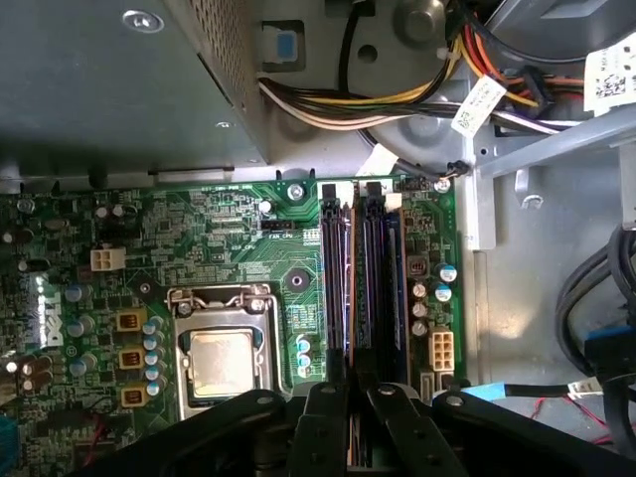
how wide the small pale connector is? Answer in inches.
0.5 inches
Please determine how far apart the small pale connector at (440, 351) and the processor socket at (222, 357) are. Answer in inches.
4.1 inches
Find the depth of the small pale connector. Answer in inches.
7.3 inches
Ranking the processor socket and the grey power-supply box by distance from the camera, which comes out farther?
The processor socket
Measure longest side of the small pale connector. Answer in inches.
0.8 inches
